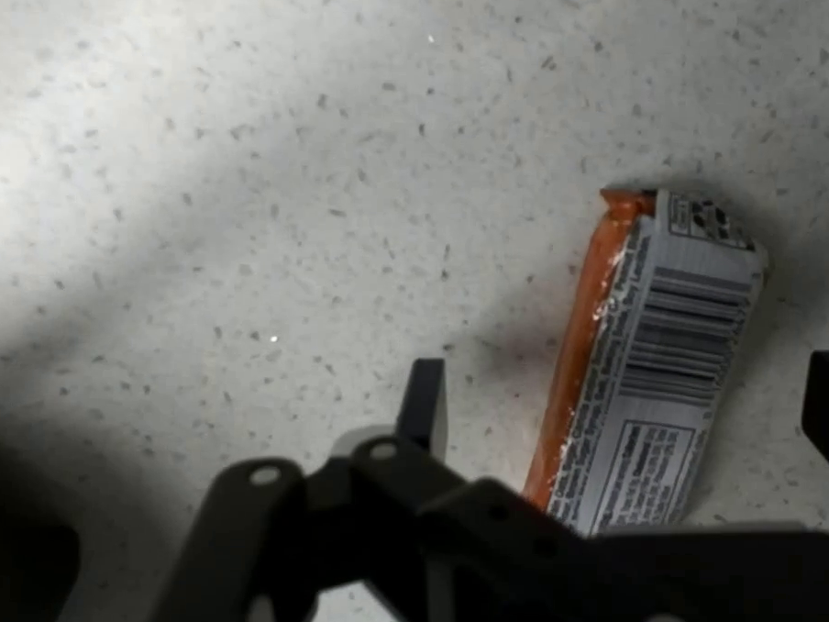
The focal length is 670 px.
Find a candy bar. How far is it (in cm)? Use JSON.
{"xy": [664, 349], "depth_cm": 15.6}
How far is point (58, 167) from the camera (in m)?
0.156
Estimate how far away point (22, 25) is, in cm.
14.6
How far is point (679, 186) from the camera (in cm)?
17.1
